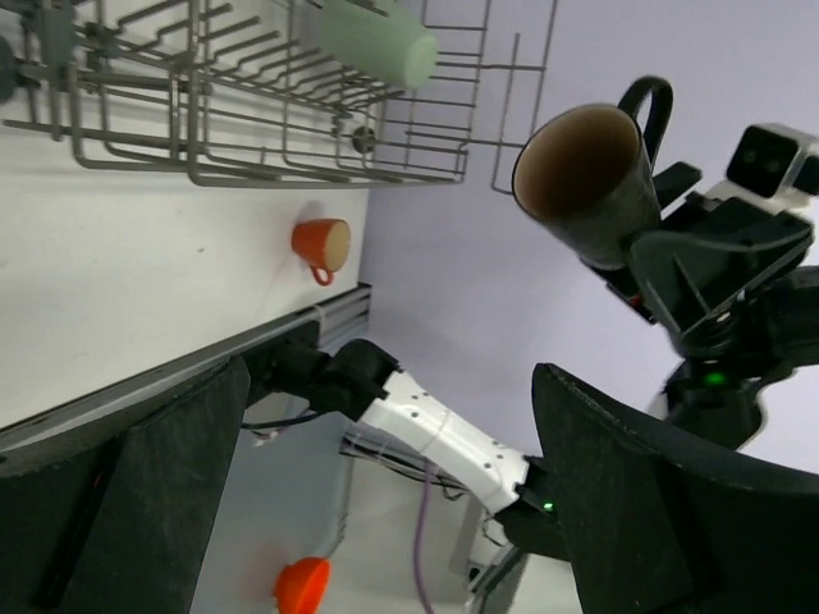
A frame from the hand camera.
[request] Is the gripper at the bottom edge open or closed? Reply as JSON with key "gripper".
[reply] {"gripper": "open"}
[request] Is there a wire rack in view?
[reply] Yes, there is a wire rack in view.
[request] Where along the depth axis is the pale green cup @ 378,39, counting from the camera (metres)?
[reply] 0.465
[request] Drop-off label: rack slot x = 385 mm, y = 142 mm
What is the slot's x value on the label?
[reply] 385 mm
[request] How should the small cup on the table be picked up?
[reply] Grip it gently by its handle or sides, then turn it upright.
